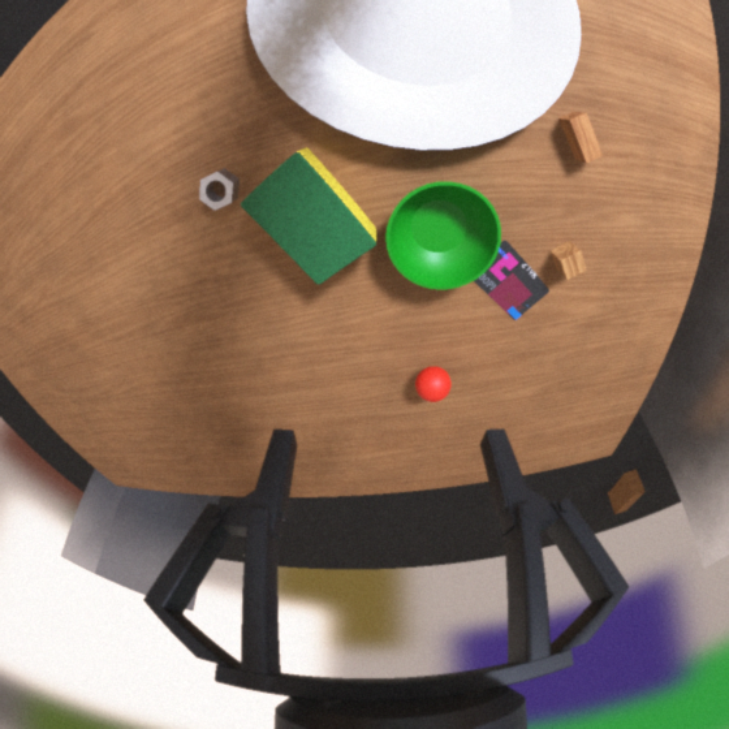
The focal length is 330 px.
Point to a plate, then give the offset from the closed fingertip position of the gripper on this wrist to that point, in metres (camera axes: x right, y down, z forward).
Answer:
[419,64], offset (0.033, -0.260, 0.056)

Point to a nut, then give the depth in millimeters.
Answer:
(212, 195), 253 millimeters

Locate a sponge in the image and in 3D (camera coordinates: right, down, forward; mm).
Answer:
(311, 216), at (-41, -116, 239)

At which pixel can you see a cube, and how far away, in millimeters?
(568, 261), 266 millimeters

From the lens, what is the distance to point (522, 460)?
550 mm

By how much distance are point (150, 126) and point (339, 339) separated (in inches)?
12.07

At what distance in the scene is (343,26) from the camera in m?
0.158

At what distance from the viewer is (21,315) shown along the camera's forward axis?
13.59 inches

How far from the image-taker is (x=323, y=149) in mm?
235

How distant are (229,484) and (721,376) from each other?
1000 mm

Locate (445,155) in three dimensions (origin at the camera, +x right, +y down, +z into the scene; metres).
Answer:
(0.069, -0.176, 0.235)

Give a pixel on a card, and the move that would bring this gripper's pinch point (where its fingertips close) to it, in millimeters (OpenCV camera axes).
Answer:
[512,283], offset (144, -113, 191)

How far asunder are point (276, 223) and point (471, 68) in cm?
20.7

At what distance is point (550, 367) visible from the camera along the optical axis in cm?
39.3

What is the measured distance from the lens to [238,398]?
1.482 ft

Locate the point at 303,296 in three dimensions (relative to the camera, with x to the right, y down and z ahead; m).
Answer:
(-0.063, -0.071, 0.336)

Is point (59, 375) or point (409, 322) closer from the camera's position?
point (409, 322)

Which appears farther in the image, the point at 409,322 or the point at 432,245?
the point at 409,322

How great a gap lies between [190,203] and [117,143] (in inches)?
4.38

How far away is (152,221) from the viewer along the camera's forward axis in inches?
10.71

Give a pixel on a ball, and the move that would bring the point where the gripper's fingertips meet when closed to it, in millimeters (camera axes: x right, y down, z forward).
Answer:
(432, 384), offset (67, -6, 244)

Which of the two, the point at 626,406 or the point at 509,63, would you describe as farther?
the point at 626,406

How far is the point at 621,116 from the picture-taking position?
0.583 ft
